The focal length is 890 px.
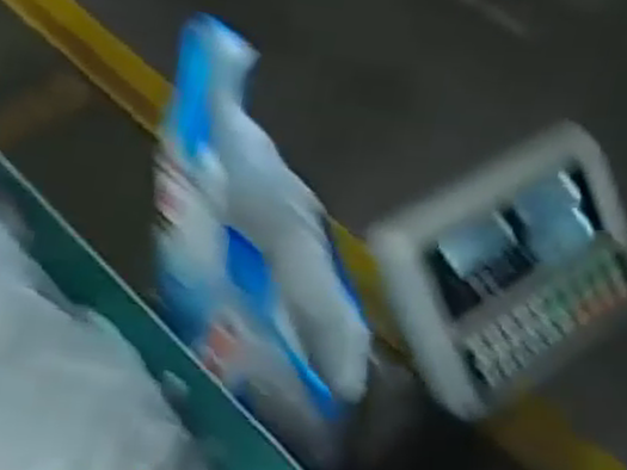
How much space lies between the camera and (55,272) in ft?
2.213

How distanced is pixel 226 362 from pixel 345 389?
0.435 m

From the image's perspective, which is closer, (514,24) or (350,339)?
(350,339)

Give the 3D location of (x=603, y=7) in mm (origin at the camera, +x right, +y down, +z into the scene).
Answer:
(717, -562, 2178)

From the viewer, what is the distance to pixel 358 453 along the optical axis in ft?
4.545

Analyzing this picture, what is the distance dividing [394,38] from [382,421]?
1396mm

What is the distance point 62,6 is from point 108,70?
17.0cm

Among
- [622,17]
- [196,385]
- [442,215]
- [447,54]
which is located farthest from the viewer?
[447,54]

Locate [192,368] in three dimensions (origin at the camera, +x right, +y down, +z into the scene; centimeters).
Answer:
(-8.5, 9.4, 63.4)

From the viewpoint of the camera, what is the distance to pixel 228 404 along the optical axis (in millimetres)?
613

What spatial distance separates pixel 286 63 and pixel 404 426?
1510 mm

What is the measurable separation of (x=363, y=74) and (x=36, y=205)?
6.270ft

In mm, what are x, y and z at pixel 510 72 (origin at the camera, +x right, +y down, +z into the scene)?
(512, -424, 2301)

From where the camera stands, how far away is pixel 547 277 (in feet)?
2.660

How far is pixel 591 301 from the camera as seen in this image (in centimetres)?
82.7

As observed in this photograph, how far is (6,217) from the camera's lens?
0.677 metres

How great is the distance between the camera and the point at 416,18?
2.453 m

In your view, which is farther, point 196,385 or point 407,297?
point 407,297

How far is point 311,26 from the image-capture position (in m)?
2.562

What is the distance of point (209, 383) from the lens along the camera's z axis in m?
0.624

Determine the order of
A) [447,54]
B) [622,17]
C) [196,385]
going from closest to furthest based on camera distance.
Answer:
[196,385] < [622,17] < [447,54]

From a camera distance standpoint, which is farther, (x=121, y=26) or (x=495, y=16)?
(x=121, y=26)

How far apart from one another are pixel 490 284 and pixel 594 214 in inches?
5.14
